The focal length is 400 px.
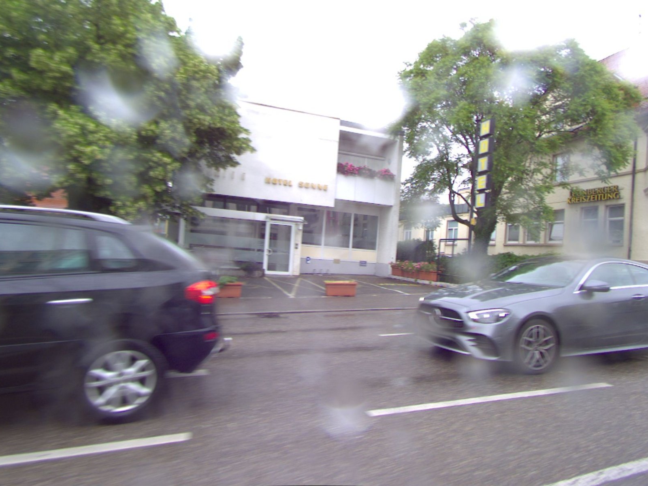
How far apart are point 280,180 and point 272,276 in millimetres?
4469

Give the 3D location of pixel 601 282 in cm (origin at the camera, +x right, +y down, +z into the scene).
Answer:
(362, 49, 527)

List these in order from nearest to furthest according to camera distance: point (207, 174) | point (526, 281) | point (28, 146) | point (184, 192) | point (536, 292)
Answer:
point (536, 292) → point (526, 281) → point (28, 146) → point (184, 192) → point (207, 174)

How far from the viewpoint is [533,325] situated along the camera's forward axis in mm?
4958

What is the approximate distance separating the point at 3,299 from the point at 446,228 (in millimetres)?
34261

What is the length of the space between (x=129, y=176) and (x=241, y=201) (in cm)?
1129

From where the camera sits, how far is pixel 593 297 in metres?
5.28

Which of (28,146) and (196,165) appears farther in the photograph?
(196,165)

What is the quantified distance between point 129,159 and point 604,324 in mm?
10082

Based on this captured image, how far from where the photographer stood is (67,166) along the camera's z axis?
30.4 feet

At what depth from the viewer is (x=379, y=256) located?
20387 mm

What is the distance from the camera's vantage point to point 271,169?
57.4 feet

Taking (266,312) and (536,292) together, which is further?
(266,312)

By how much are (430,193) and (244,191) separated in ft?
37.1

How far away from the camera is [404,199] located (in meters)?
22.8

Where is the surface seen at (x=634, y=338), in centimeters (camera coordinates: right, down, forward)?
(426, 126, 553)

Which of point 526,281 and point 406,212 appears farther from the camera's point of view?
point 406,212

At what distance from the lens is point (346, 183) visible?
1886 cm

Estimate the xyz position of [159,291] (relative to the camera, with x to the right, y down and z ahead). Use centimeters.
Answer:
(-138, 39, 330)

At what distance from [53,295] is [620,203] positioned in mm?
25038

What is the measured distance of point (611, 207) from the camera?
21.8 metres

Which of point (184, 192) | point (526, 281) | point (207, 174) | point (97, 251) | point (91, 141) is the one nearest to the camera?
point (97, 251)

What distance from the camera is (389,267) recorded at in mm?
19465
